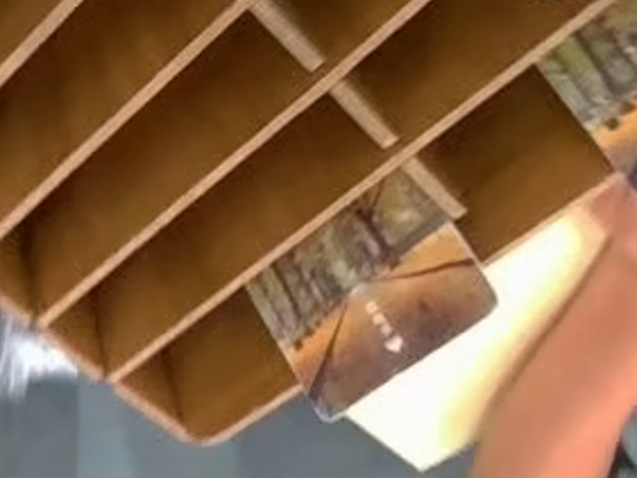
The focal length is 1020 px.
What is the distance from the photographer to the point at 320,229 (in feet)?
0.895

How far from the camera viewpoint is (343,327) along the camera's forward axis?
10.68 inches

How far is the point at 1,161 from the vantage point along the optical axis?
26.0 centimetres

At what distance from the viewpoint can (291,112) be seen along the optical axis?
24.2 centimetres

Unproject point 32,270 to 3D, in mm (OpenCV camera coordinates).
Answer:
(-79, 8, 273)

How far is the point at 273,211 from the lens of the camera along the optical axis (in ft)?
0.881

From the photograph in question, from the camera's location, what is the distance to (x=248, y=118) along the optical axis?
248 mm

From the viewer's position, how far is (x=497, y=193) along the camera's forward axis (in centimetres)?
26.8

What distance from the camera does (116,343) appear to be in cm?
28.1

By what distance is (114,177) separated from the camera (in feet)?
0.885
